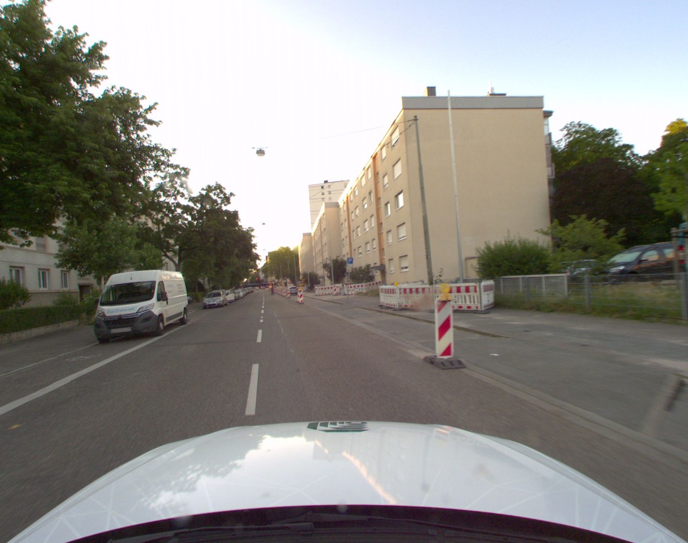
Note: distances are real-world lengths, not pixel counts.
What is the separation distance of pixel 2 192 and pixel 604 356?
1489 cm

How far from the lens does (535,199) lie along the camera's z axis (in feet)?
104

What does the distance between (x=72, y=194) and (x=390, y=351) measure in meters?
9.07

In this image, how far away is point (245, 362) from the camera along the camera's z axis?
24.3ft

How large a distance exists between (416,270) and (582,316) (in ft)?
63.3

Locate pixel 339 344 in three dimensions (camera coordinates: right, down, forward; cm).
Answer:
(-13, 185, 936)

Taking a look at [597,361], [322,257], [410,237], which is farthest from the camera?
[322,257]

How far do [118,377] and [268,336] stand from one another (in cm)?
518

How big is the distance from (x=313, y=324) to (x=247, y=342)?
4.31 meters

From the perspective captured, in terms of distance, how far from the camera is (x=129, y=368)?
720 centimetres

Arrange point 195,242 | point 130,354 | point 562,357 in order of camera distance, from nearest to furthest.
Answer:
1. point 562,357
2. point 130,354
3. point 195,242

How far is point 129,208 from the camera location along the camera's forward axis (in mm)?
11641

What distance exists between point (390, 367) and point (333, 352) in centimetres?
202

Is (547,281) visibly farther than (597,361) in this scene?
Yes

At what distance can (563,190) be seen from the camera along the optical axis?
3071cm

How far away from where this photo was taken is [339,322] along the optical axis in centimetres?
1429

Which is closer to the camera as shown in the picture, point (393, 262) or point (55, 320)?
point (55, 320)

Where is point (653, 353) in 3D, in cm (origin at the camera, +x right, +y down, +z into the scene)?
(502, 132, 607)

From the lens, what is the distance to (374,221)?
1653 inches

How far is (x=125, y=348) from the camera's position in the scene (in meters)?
10.1

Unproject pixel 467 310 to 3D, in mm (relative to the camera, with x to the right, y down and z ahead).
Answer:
(4687, 1465, 14067)

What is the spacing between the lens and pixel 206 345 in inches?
389

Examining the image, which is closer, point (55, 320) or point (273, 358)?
point (273, 358)
